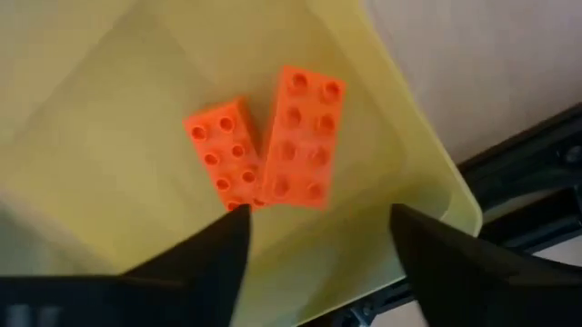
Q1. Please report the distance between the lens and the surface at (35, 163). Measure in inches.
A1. 7.8

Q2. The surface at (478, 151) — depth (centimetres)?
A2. 17.8

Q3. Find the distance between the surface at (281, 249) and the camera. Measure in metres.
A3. 0.208

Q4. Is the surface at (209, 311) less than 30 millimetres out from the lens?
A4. no

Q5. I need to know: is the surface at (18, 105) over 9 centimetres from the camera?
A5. yes

